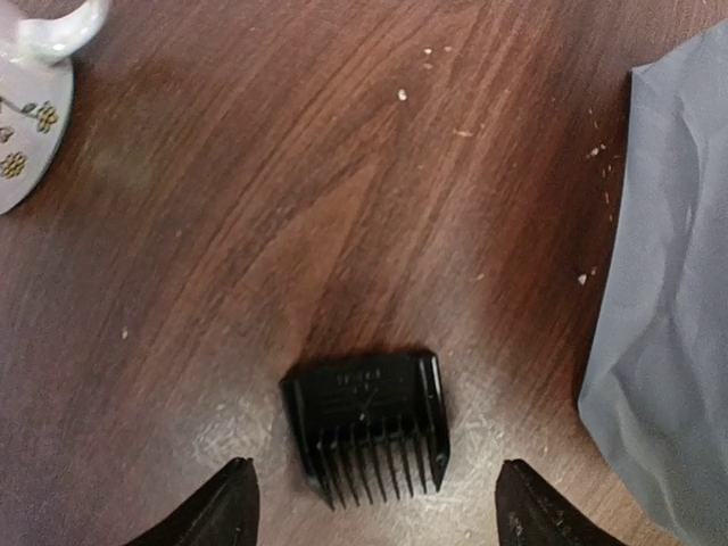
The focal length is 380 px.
Looking at this photo, what's the depth of the point at 187,327 (mm)?

120mm

Please tell me the depth of the point at 228,338 as seen from the camera. [mm]

120mm

the depth at the point at 696,422 (mm)?

64mm

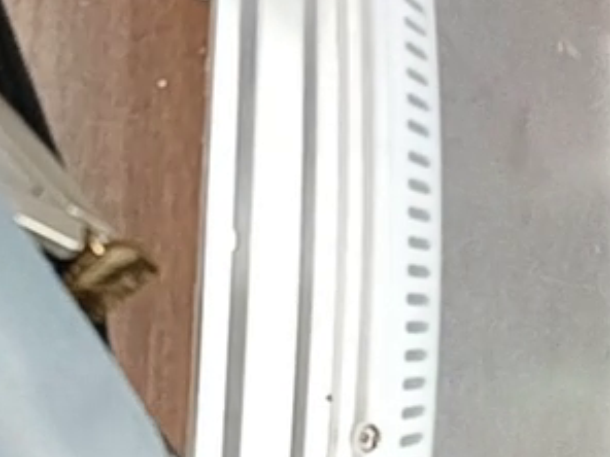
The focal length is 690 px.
Looking at this photo, what's the depth of the point at 398,252 (mm)?

261mm

Please tell me the depth of the point at 343,103 as seen from the camera. [mm]

239mm

the depth at the point at 159,309 (mm)?

176mm

